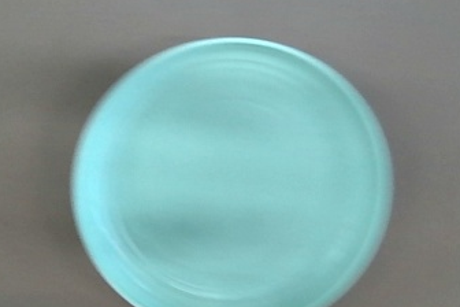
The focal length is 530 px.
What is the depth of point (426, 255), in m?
0.375
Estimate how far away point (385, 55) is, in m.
0.335
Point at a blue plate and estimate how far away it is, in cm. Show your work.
Position in the image: (230, 174)
Endpoints: (71, 187), (390, 187)
Apparent span = 390 - 71 = 319 px
True span ≈ 20.0 cm
Distance from the camera = focal length · true span / apparent span = 530 · 20.0 / 319 = 33.2 cm
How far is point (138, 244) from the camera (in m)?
0.365
